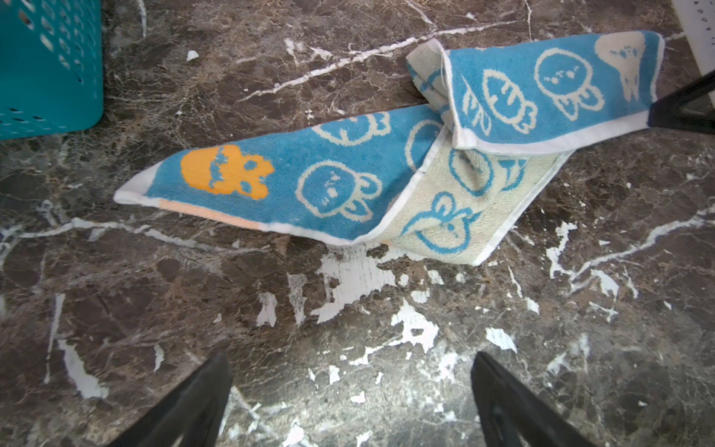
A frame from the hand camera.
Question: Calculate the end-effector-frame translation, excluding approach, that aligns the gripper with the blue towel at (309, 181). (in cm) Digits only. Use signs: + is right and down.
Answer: -2.6, -3.0

